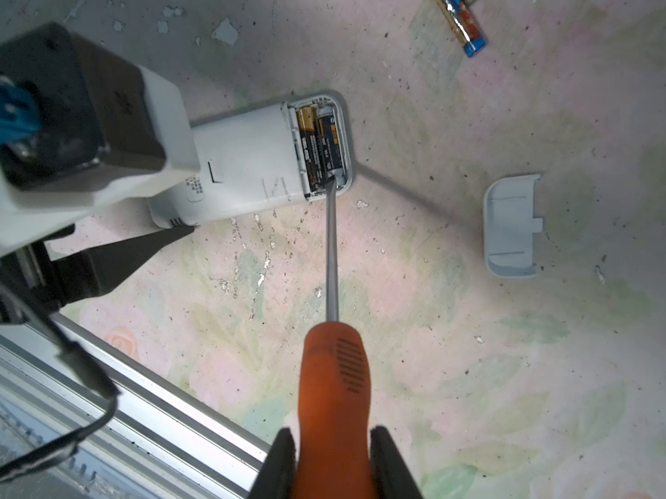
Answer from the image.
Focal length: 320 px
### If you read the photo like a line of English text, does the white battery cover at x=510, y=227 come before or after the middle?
After

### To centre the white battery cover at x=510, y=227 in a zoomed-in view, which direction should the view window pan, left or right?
Right

